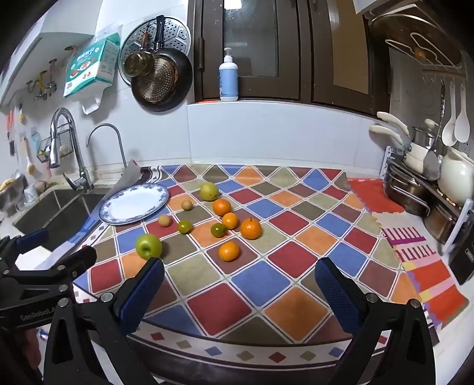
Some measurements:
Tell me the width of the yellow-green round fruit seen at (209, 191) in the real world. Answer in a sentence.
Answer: I'd put it at 47 mm.
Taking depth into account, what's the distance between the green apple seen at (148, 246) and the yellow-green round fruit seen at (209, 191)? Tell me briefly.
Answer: Just about 218 mm.
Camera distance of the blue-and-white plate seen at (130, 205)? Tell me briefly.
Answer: About 460 mm.
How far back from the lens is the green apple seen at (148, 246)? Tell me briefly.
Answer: Roughly 278 mm from the viewpoint.
